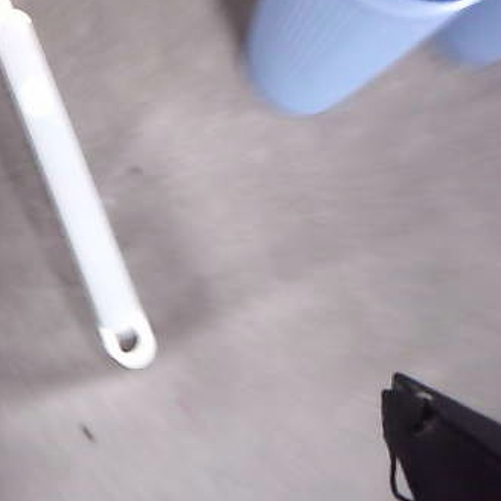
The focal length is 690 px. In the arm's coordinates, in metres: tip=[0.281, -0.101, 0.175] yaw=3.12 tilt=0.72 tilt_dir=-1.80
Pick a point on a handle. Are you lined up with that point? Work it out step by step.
Handle: at (121, 320)
Going straight down, the gripper lands at: (88, 456)
Gap right in the image ≈ 0.012 m
Gap up in the image ≈ 0.056 m
Image right, in the arm's axes = (cos(yaw), sin(yaw)) = (cos(3.12), sin(3.12)) = (-1.000, 0.022)
Image up, in the arm's axes = (-sin(yaw), cos(yaw)) = (-0.022, -1.000)
Move = gap right × image right + gap up × image up = 0.012 × (-1.000, 0.022) + 0.056 × (-0.022, -1.000) = (-0.013, -0.056) m
Target = tip + move = (0.281, -0.101) + (-0.013, -0.056) = (0.268, -0.157) m
Length of the move = √((-0.013)² + (-0.056)²) = 0.057 m
Lined up (within 0.02 m)? 0.057 ≥ 0.02, so no
